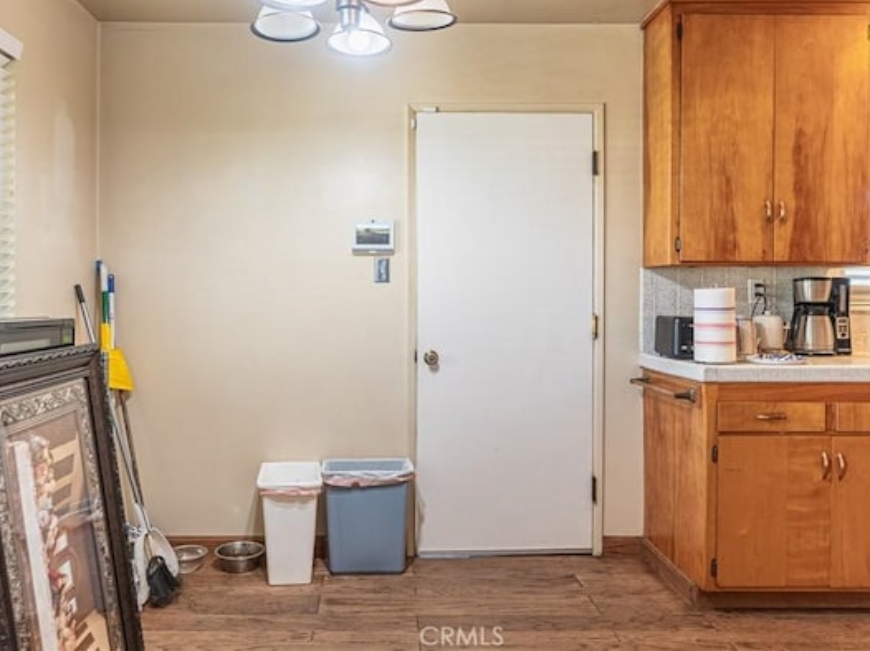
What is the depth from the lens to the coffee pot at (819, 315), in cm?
314.5
